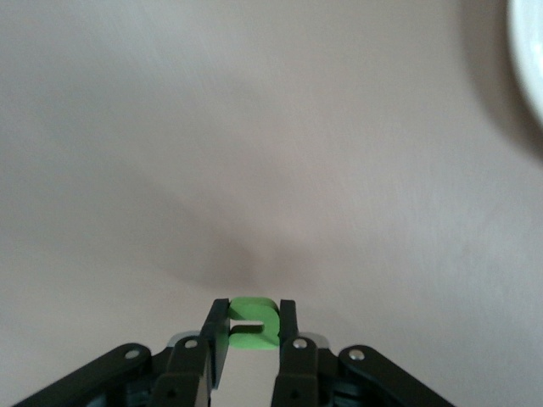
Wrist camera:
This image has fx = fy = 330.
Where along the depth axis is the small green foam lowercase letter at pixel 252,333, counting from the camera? Roughly 14.6 cm.
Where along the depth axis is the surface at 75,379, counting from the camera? Roughly 9.7 cm.
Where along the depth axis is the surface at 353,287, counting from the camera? Roughly 19.6 cm.
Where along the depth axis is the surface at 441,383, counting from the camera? Roughly 20.2 cm.
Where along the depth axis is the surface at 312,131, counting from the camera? Roughly 18.4 cm.
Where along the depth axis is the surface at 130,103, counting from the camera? Roughly 18.8 cm.
